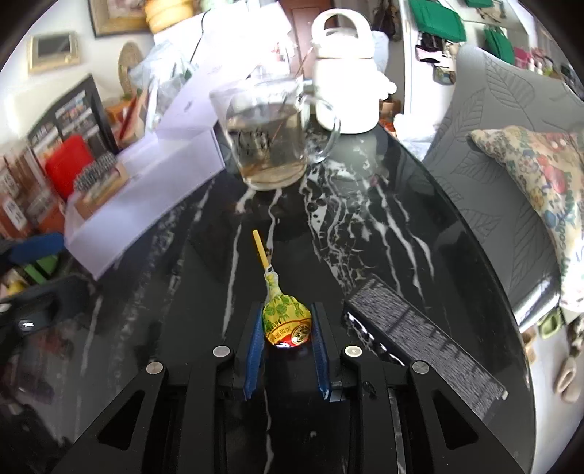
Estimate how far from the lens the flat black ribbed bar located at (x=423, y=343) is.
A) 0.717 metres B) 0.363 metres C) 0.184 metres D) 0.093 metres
D
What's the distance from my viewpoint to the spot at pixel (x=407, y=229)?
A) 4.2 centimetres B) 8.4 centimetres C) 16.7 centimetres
C
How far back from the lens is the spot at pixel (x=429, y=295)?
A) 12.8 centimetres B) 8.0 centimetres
A
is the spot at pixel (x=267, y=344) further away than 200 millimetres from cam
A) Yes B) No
B
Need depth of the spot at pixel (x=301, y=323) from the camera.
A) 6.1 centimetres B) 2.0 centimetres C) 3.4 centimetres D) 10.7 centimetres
D
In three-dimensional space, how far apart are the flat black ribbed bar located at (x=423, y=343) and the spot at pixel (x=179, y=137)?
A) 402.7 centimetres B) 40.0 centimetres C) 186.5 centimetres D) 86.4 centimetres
B
